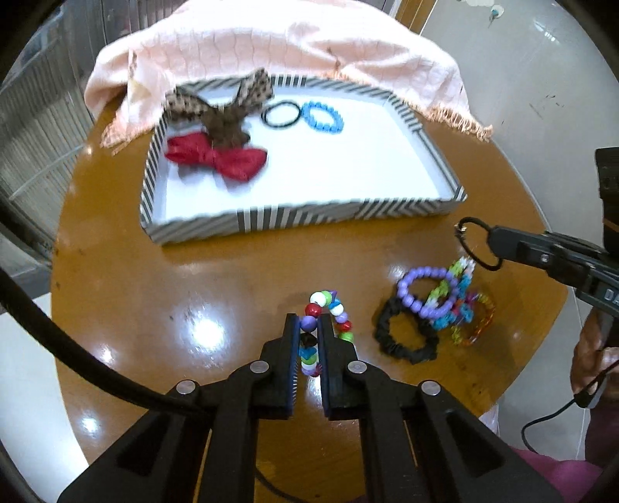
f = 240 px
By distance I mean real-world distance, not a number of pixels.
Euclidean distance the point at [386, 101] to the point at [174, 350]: 43.9 centimetres
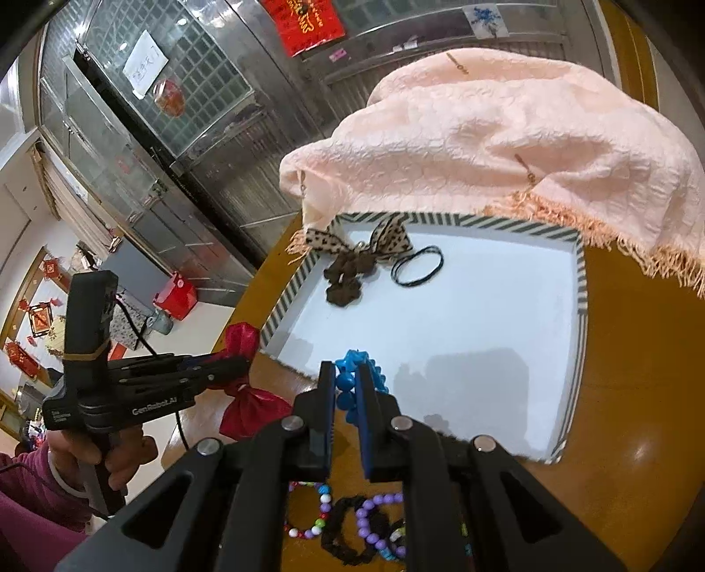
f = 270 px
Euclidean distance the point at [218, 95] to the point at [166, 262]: 229.8 centimetres
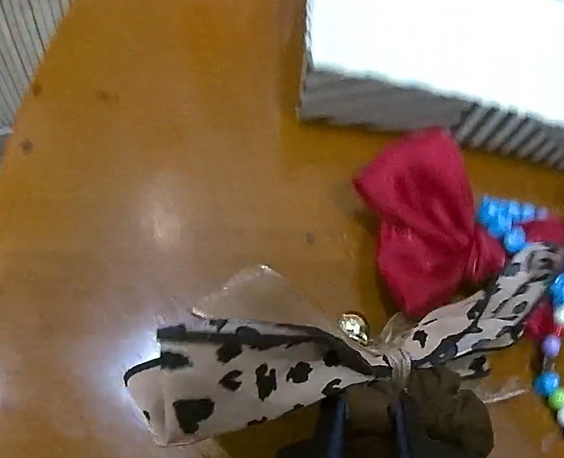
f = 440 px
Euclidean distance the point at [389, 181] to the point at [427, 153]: 2.1 centimetres
